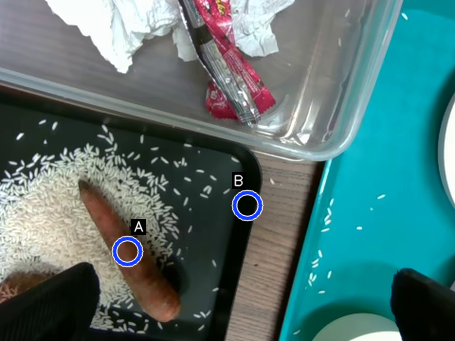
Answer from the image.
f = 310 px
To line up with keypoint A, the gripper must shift left.
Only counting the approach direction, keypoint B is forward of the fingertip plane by 14.4 cm.
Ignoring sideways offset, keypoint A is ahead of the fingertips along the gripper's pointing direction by 10.9 cm.
